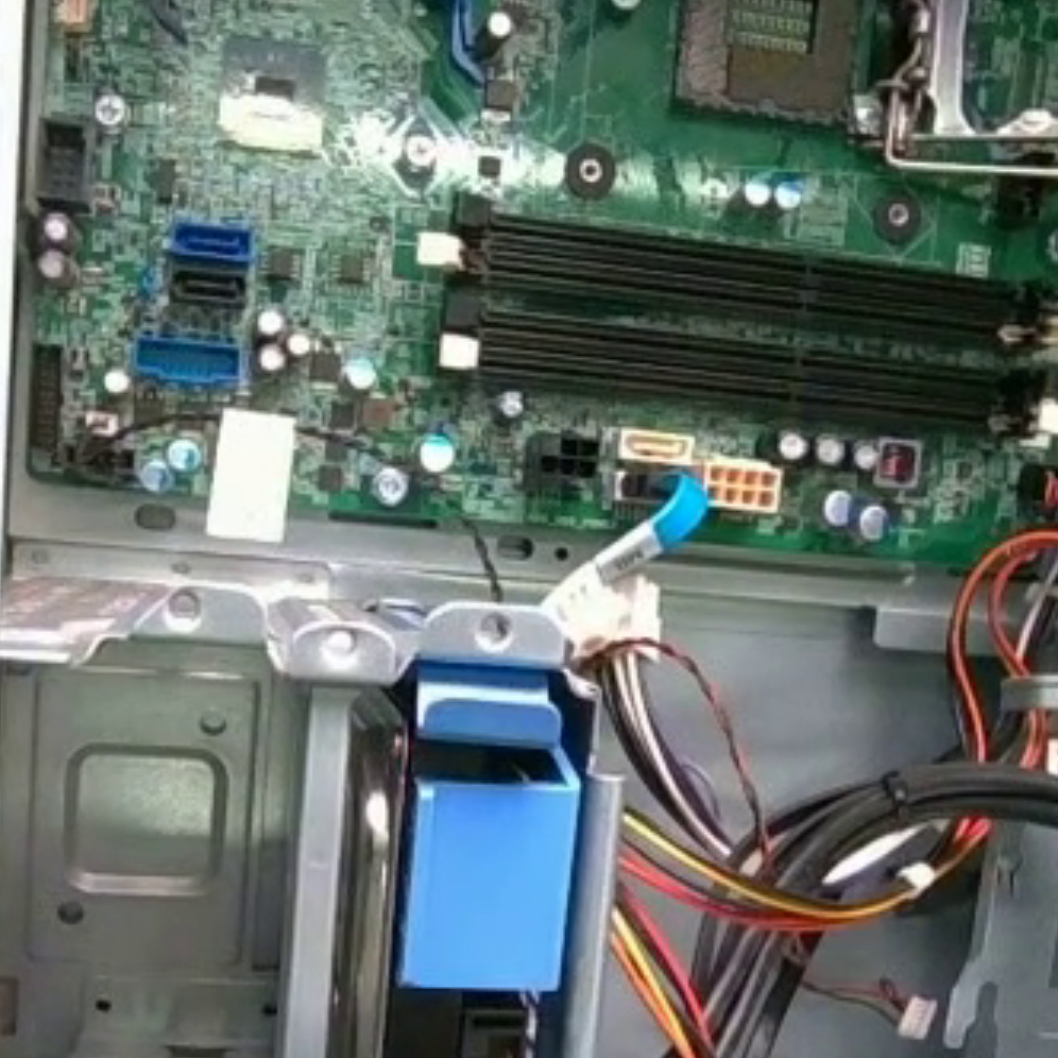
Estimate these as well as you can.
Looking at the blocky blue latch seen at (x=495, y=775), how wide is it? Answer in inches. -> Looks like 0.8 inches.
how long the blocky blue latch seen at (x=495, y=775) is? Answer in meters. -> 0.041 meters.
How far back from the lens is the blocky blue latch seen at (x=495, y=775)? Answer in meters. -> Its depth is about 0.157 meters.
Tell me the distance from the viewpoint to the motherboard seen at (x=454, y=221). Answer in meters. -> The camera is 0.274 meters from the motherboard seen at (x=454, y=221).
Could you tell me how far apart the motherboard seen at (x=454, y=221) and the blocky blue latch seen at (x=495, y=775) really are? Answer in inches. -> ~6.4 inches
